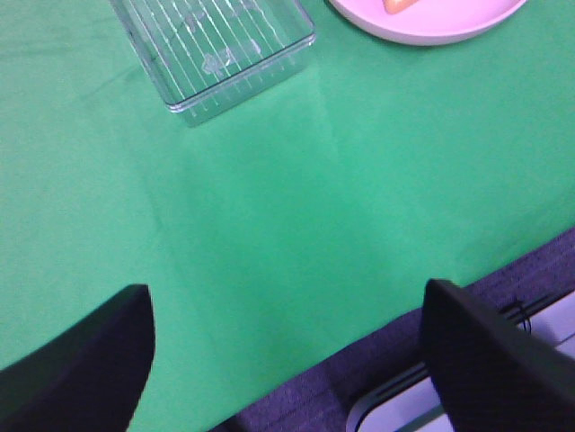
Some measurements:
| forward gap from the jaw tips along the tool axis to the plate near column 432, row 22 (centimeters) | 32.4 |
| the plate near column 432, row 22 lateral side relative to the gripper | right |
